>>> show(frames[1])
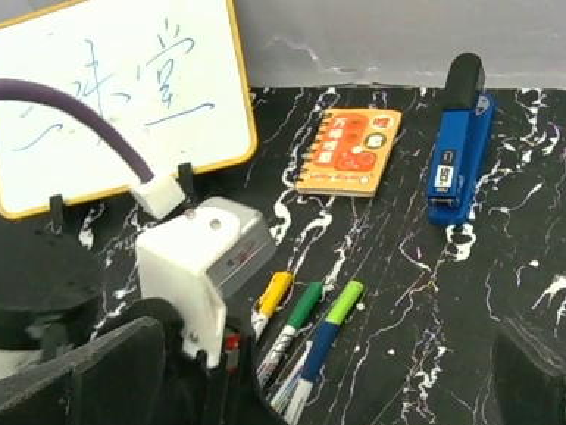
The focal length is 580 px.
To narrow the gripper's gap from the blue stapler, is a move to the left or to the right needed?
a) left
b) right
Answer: b
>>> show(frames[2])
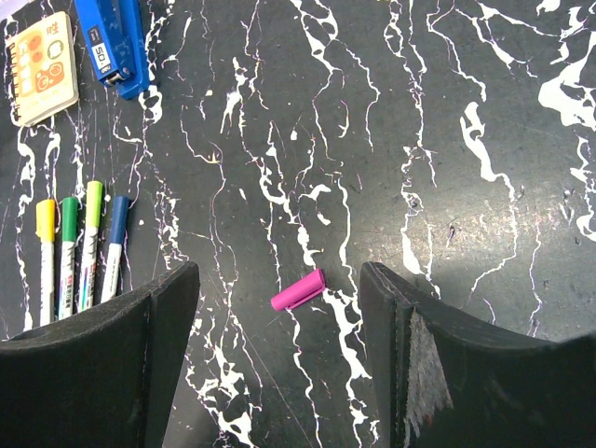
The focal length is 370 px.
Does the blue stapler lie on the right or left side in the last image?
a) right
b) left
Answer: b
